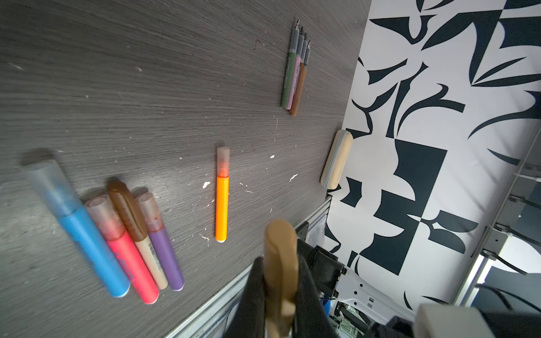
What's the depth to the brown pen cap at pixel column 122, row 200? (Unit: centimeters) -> 15.8 cm
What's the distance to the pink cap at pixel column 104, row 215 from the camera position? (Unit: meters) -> 0.151 m
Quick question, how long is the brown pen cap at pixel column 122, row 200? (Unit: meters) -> 0.059 m
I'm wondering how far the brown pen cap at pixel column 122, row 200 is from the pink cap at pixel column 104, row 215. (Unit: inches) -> 0.6 in
